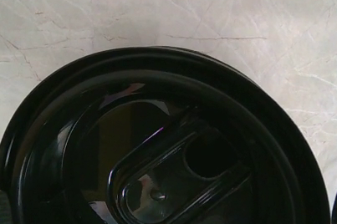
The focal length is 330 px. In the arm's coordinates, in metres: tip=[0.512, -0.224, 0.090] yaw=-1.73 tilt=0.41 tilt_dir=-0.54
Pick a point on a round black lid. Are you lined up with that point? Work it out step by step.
Round black lid: pixel (157, 173)
Where the gripper would land: (165, 188)
Error right in the picture ≈ -0.002 m
Error up in the picture ≈ 0.005 m
Picture right, in the arm's axes = (cos(yaw), sin(yaw)) = (cos(-1.73), sin(-1.73)) = (-0.159, -0.987)
Picture up, in the arm's axes = (-sin(yaw), cos(yaw)) = (0.987, -0.159)
Move = error right · picture right + error up · picture up = -0.002 · (-0.159, -0.987) + 0.005 · (0.987, -0.159) = (0.005, 0.001) m
Goal = tip + move = (0.512, -0.224) + (0.005, 0.001) = (0.517, -0.223) m
Distance to move = √(0.005² + 0.001²) = 0.005 m
Lined up (within 0.02 m)? 0.005 < 0.02, so yes
